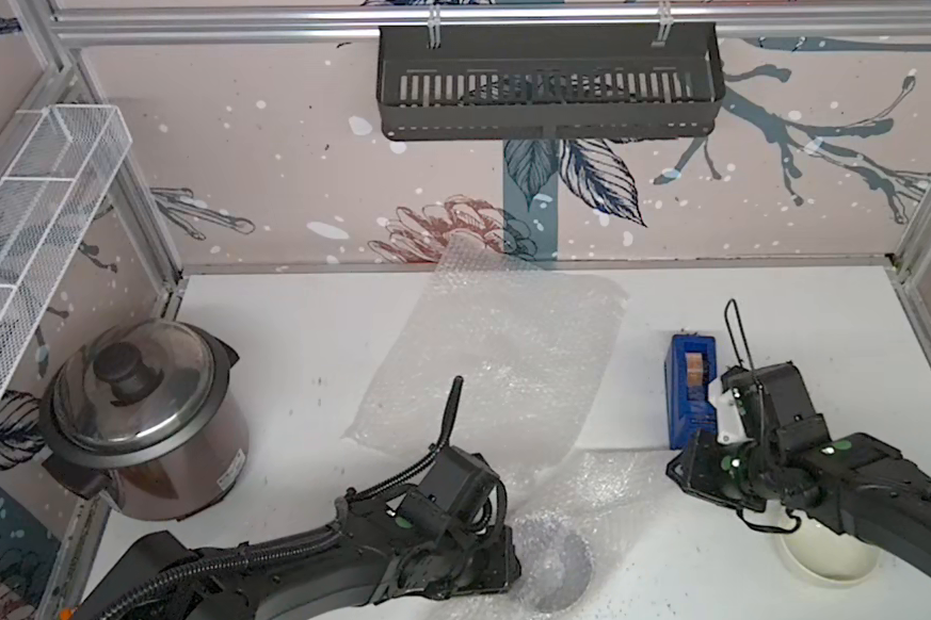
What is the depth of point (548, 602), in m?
0.827
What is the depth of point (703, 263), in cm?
128.8
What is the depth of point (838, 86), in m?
1.053
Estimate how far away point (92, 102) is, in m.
1.023
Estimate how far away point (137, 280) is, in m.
1.230
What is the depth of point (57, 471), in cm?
85.6
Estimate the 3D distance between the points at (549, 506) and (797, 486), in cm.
31.3
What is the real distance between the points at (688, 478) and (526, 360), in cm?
38.0
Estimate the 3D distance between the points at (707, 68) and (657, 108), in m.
0.076
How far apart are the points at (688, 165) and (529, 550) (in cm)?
61.7
